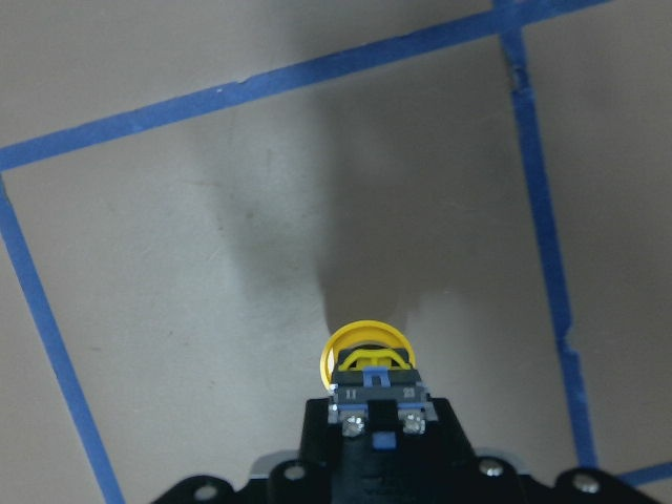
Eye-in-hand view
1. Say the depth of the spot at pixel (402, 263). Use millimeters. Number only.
233
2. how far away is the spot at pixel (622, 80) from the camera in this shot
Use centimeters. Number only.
22
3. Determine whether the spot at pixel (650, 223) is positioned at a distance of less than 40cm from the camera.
yes
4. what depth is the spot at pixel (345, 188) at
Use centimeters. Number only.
23
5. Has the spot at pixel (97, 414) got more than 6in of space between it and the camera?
yes
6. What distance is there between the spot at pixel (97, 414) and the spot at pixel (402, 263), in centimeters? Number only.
17
